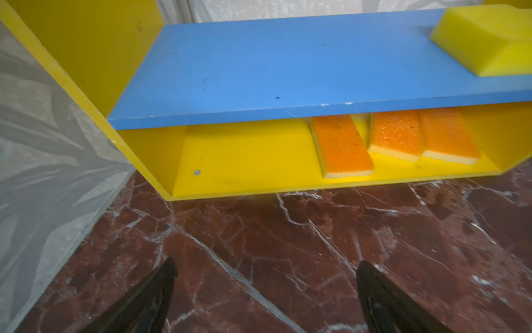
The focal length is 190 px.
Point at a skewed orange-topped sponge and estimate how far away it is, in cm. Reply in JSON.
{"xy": [342, 144], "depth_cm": 28.5}
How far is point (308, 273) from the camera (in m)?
0.219
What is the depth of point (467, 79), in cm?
18.1
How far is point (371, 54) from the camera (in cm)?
21.3
